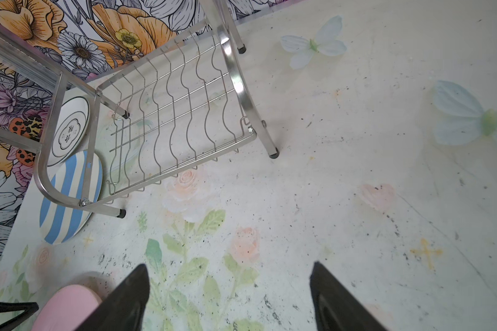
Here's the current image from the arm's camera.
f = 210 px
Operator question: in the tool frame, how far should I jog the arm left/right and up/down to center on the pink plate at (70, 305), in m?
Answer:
Shift 0.275 m to the left and 0.290 m down.
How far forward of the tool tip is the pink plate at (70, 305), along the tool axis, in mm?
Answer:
Estimated 146 mm.
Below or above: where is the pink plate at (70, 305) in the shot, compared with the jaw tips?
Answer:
The pink plate at (70, 305) appears below the jaw tips in the shot.
